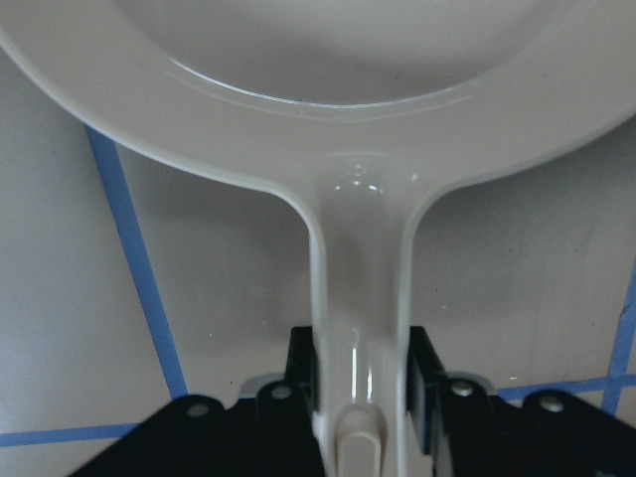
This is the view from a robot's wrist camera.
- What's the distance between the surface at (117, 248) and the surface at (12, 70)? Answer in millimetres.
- 79 mm
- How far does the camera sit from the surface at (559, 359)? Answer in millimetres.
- 246 mm
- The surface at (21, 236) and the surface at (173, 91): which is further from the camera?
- the surface at (21, 236)
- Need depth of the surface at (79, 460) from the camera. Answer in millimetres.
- 264 mm
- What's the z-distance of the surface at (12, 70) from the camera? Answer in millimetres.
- 172 mm
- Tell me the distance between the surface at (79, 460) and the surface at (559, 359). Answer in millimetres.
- 273 mm
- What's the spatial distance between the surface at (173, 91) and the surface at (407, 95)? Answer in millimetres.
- 88 mm
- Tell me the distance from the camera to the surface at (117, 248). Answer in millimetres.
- 206 mm
